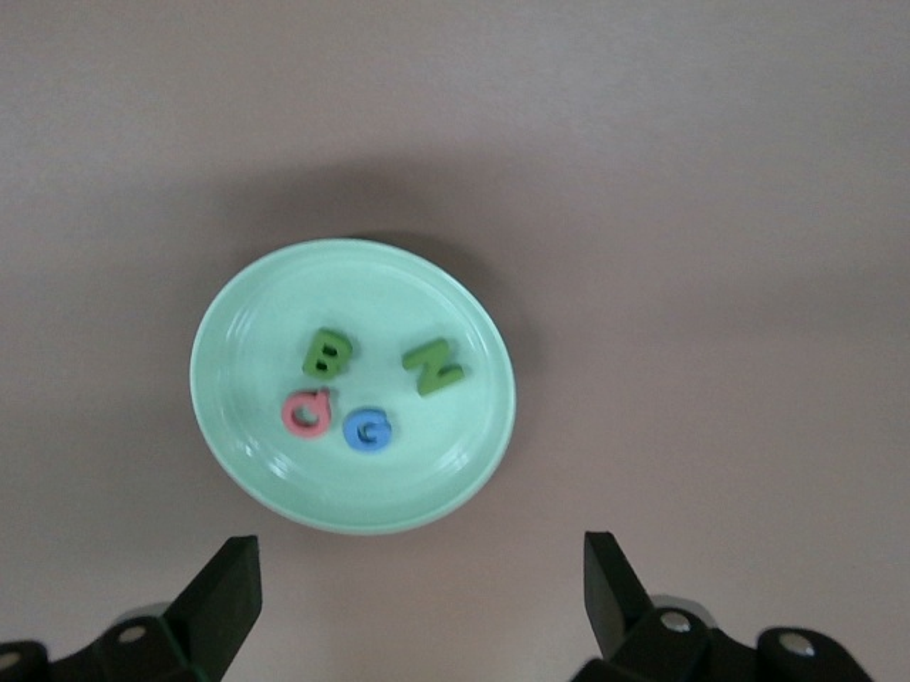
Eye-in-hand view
Forward distance along the approach axis, fingertips to the red letter seen at (306, 415), in cm? Return JSON.
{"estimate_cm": 20}

Would lining up on the green plate seen at (228, 426) mean heading right? Return JSON.
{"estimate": false}

How much distance separates the camera from the green plate seen at (228, 426), in cm? Return JSON.
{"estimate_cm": 35}

How far to the side of the end effector does the red letter seen at (306, 415) lie, in cm? Return JSON. Positive means right.
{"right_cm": -9}

